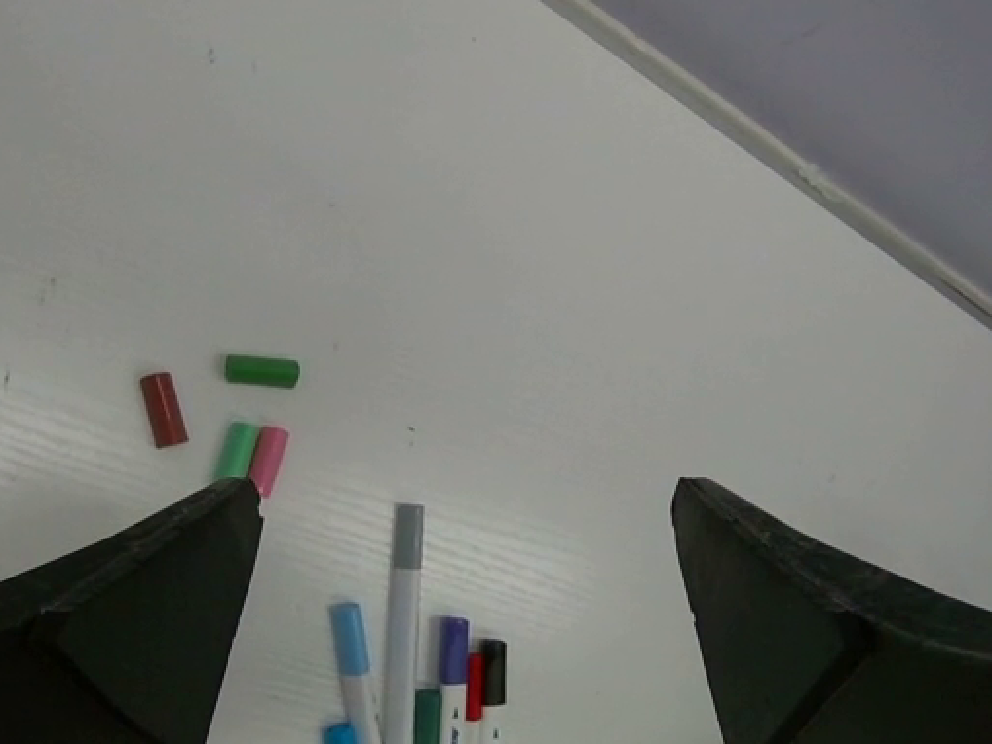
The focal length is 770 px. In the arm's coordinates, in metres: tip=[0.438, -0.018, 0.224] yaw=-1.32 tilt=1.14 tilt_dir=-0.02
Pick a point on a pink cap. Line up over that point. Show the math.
Pink cap: at (266, 464)
Spot straight below the gripper: (235, 521)
Offset right in the picture ≈ 0.010 m
Offset up in the picture ≈ 0.024 m
Picture right, in the arm's axes = (cos(yaw), sin(yaw)) = (cos(-1.32), sin(-1.32)) = (0.248, -0.969)
Picture up, in the arm's axes = (-sin(yaw), cos(yaw)) = (0.969, 0.248)
Move = offset right * picture right + offset up * picture up = 0.010 * (0.248, -0.969) + 0.024 * (0.969, 0.248) = (0.026, -0.004) m
Goal = tip + move = (0.438, -0.018) + (0.026, -0.004) = (0.464, -0.022) m
Length of the move = sqrt(0.026^2 + (-0.004)^2) = 0.026 m
Lined up to begin with (within 0.02 m)? 0.026 >= 0.02, so no
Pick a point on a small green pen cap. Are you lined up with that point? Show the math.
Small green pen cap: at (425, 698)
Spot straight below the gripper: (235, 521)
Offset right in the picture ≈ 0.090 m
Offset up in the picture ≈ -0.081 m
Picture right, in the arm's axes = (cos(yaw), sin(yaw)) = (cos(-1.32), sin(-1.32)) = (0.248, -0.969)
Picture up, in the arm's axes = (-sin(yaw), cos(yaw)) = (0.969, 0.248)
Move = offset right * picture right + offset up * picture up = 0.090 * (0.248, -0.969) + (-0.081) * (0.969, 0.248) = (-0.056, -0.107) m
Goal = tip + move = (0.438, -0.018) + (-0.056, -0.107) = (0.382, -0.125) m
Length of the move = sqrt((-0.056)^2 + (-0.107)^2) = 0.121 m
Lined up (within 0.02 m)? 0.121 >= 0.02, so no
